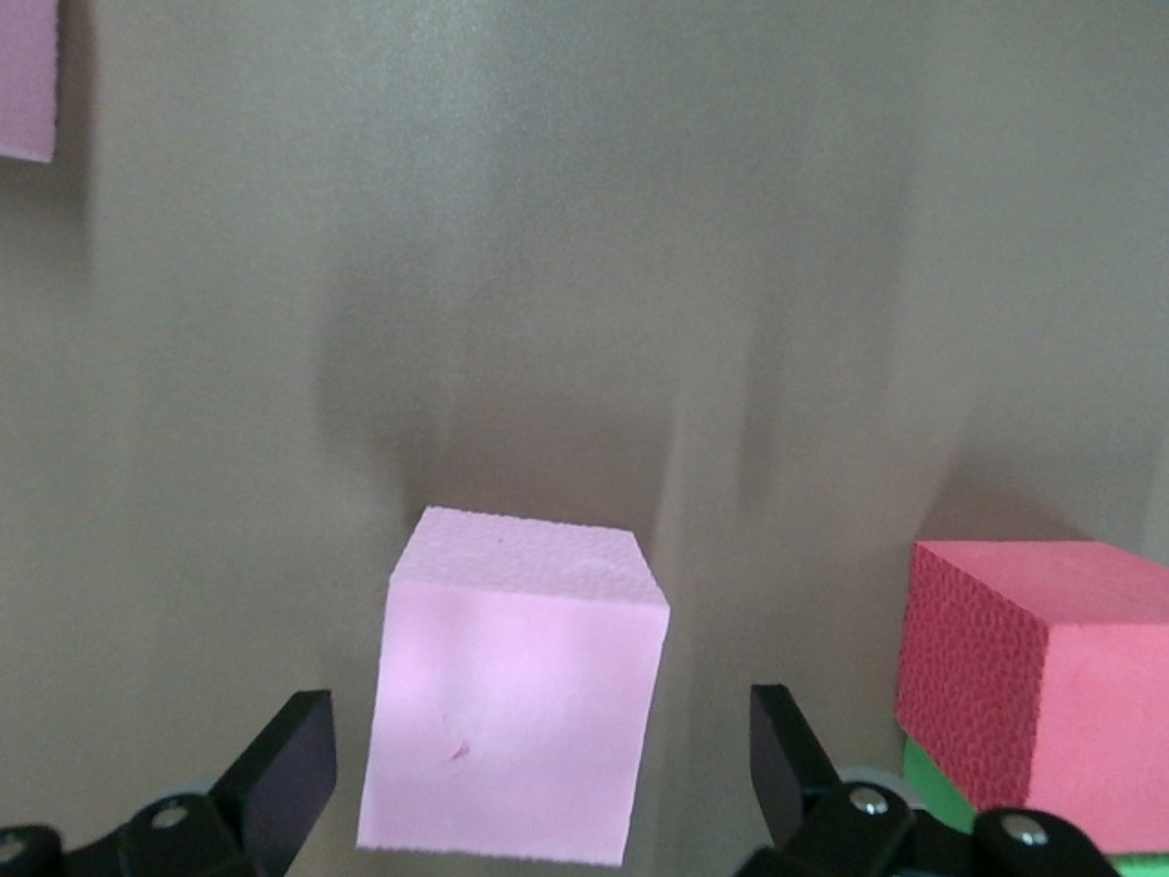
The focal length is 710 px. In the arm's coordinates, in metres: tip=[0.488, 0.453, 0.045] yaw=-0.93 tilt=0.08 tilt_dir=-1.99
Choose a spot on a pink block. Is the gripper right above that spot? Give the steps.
Pink block: pixel (516, 684)
Spot straight below the gripper: (542, 698)
Gap right in the image ≈ -0.005 m
Gap up in the image ≈ 0.017 m
Image right, in the arm's axes = (cos(yaw), sin(yaw)) = (cos(-0.93), sin(-0.93)) = (0.598, -0.802)
Image up, in the arm's axes = (-sin(yaw), cos(yaw)) = (0.802, 0.598)
Move = gap right × image right + gap up × image up = -0.005 × (0.598, -0.802) + 0.017 × (0.802, 0.598) = (0.011, 0.014) m
Goal = tip + move = (0.488, 0.453) + (0.011, 0.014) = (0.499, 0.467) m
Length of the move = √(0.011² + 0.014²) = 0.018 m
Lined up (within 0.02 m)? 0.018 < 0.02, so yes
